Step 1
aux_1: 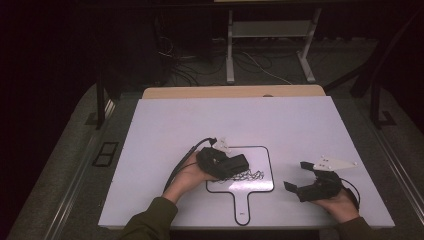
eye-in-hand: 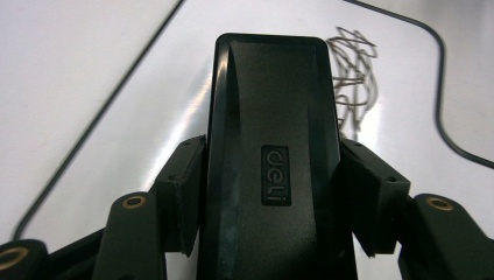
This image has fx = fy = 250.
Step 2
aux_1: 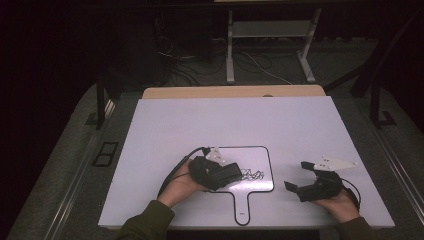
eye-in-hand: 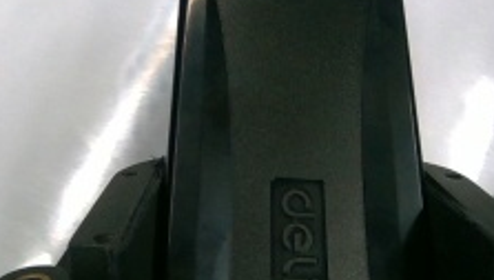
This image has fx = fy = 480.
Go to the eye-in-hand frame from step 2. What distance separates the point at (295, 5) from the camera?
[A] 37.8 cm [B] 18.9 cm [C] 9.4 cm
C
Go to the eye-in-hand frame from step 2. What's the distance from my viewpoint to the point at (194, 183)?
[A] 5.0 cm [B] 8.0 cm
B
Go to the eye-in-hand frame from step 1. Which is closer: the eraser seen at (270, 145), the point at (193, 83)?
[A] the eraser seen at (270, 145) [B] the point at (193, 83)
A
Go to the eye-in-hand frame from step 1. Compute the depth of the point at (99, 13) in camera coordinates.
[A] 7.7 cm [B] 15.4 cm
B
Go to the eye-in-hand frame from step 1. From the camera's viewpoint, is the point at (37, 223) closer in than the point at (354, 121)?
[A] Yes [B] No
A
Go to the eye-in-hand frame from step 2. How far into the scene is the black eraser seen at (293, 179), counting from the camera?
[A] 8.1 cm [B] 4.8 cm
A
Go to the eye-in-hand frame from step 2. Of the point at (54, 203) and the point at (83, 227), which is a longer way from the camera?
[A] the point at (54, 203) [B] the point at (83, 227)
A
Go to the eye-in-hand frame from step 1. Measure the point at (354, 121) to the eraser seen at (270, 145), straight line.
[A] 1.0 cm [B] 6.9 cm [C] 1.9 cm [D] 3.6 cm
B
